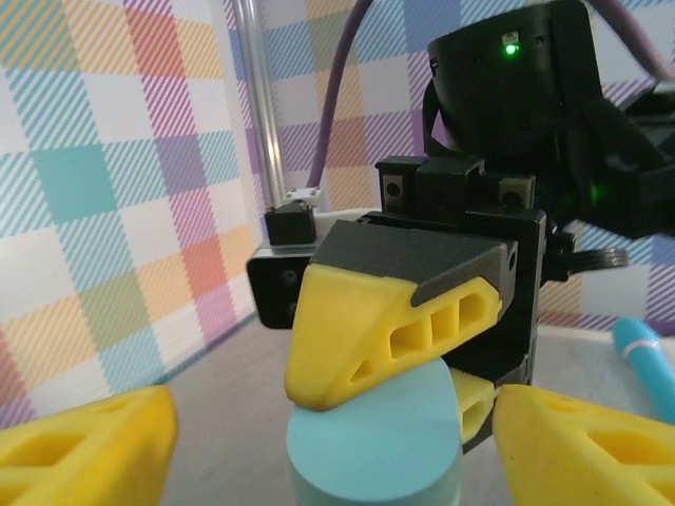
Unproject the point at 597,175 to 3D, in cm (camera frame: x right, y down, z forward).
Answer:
(12.7, -3.8, 19.5)

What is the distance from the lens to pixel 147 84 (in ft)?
1.981

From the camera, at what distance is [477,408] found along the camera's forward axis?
134 millimetres

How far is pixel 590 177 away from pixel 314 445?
0.183 meters

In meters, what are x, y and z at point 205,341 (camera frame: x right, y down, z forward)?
(-0.218, 0.150, 0.714)

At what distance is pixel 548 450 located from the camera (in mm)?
72

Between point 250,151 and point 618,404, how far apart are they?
705mm

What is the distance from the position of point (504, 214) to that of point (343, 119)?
26.55 inches

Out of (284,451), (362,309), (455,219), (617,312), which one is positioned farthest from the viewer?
(617,312)

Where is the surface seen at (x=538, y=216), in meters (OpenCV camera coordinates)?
(0.065, -0.012, 0.130)

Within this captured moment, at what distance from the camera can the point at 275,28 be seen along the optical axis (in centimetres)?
76.7

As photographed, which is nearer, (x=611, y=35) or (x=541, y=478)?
(x=541, y=478)

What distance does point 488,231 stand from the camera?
0.136 metres

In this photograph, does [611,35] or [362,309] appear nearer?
[362,309]

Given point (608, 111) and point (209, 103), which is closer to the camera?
point (608, 111)

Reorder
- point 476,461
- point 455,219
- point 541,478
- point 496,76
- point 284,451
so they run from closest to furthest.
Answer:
point 541,478
point 455,219
point 496,76
point 476,461
point 284,451

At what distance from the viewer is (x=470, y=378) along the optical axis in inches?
5.43

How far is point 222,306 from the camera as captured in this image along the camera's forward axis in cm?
75.2

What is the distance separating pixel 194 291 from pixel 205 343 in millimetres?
94

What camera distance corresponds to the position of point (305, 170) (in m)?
0.834

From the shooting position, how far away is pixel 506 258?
11.7 centimetres

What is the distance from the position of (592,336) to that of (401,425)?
60.5 cm

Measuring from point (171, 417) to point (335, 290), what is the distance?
48 millimetres
